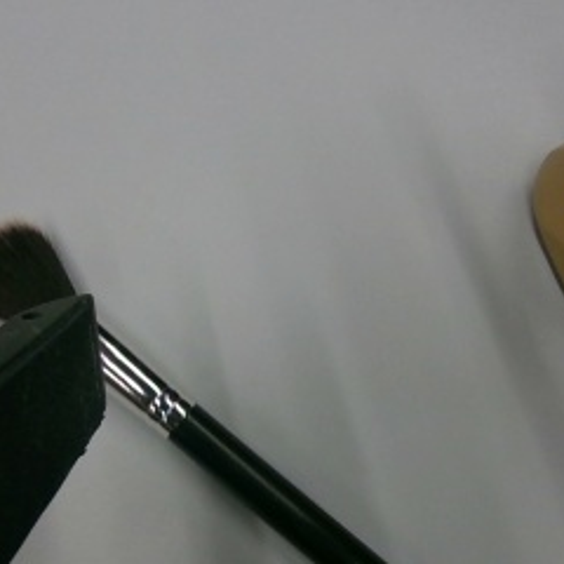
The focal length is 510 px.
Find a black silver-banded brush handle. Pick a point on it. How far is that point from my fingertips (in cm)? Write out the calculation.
Where the fingertips would meet: at (345, 311), depth: about 11.2 cm
Black silver-banded brush handle: at (278, 501), depth: about 13.2 cm
Ahead = object depth - fingertip depth = 13.2 - 11.2 = 2.0 cm
Right of the fingertips: about -1.6 cm
Down from the fingertips: about 5.0 cm
Total distance = sqrt(ahead^2 + right^2 + down^2) = sqrt(2.0^2 + (-1.6)^2 + 5.0^2) = 5.6 cm
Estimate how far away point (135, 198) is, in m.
0.167
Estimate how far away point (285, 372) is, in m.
0.154
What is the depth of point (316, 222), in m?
0.174
